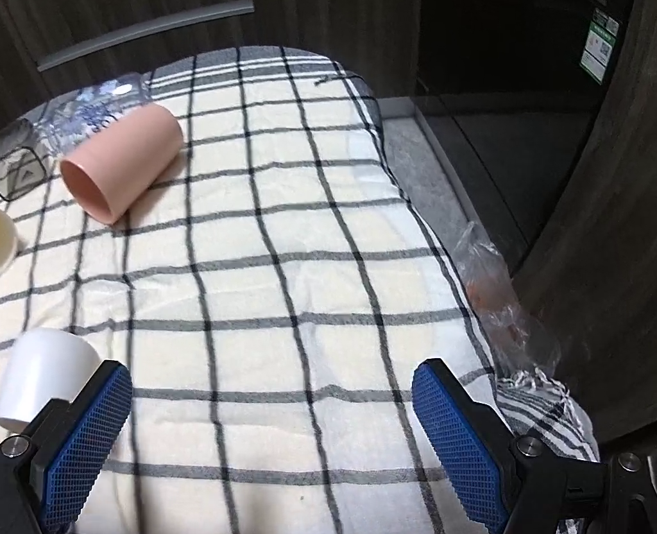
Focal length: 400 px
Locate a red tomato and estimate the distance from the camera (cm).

Not in the image.

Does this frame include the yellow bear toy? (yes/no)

No.

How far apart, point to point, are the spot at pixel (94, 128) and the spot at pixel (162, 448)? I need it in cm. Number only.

31.4

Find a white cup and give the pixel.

(42, 375)

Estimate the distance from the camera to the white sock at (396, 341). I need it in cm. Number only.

Not in the image.

